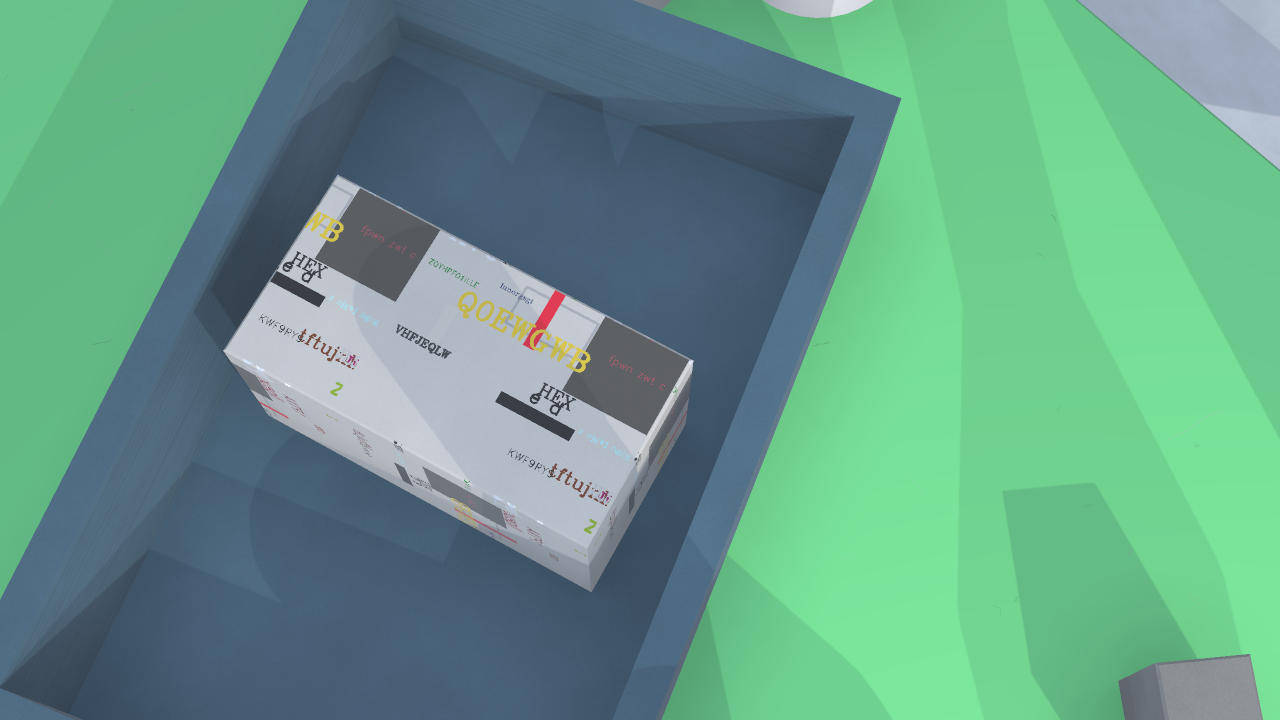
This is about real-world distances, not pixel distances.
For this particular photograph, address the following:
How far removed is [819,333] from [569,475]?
0.461ft

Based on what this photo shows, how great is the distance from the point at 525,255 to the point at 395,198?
0.054 meters

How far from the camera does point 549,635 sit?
0.622 metres

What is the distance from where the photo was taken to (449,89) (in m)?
0.683

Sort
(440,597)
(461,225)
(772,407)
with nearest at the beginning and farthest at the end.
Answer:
(772,407)
(440,597)
(461,225)

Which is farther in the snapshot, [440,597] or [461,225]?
[461,225]

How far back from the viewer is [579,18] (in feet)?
2.018

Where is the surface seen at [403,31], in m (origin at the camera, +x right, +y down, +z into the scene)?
(-0.090, -0.125, 0.683)

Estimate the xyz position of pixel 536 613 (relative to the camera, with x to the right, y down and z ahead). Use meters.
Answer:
(-0.036, 0.088, 0.624)

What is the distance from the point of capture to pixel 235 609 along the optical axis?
62.4 centimetres

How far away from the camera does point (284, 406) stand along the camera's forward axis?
607 mm

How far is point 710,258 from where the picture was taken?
66.4 centimetres

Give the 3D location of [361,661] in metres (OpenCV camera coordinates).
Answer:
(-0.096, 0.104, 0.619)

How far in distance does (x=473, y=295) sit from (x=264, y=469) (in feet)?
0.386

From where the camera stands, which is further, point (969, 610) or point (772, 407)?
point (969, 610)

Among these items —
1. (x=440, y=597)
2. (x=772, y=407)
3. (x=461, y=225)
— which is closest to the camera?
(x=772, y=407)

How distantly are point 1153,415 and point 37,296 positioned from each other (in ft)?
1.343

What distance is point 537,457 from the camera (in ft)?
1.838

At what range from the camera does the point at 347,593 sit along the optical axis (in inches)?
24.63

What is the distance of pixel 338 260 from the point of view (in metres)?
0.579

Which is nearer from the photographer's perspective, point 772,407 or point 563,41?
point 772,407

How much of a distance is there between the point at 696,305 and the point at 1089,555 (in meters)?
0.166

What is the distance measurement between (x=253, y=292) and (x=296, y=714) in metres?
0.147
